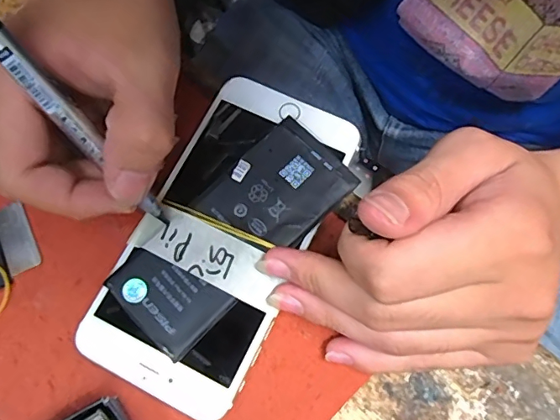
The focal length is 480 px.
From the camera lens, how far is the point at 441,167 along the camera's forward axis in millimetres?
178

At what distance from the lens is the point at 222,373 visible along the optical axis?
20.2 centimetres

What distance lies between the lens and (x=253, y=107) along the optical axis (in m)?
0.247

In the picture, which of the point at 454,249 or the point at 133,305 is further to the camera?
the point at 133,305

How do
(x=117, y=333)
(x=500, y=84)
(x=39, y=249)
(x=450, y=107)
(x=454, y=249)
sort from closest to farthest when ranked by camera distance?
(x=454, y=249) < (x=117, y=333) < (x=39, y=249) < (x=500, y=84) < (x=450, y=107)

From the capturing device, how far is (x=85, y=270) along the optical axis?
0.225 meters

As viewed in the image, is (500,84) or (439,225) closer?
(439,225)

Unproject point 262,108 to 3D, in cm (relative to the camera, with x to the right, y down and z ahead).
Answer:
(-0.9, -5.2, 24.7)

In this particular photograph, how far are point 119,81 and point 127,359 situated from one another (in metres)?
0.117

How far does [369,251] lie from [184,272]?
0.289 feet

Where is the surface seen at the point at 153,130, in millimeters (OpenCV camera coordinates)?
(-48, -30, 179)

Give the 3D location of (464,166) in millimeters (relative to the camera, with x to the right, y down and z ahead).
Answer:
(67, -16, 179)

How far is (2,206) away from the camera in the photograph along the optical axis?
0.763ft

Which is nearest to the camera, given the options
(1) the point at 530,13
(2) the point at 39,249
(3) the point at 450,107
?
(2) the point at 39,249

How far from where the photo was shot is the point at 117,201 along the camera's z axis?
192mm

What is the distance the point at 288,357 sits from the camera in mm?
213

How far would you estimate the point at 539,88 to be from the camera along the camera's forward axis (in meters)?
0.298

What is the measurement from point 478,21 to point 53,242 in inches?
10.91

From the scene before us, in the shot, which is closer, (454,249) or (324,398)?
(454,249)

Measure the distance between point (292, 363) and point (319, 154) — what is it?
0.098 m

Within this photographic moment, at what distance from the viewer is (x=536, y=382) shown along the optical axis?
213mm

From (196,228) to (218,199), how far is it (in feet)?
0.058

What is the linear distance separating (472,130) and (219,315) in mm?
128
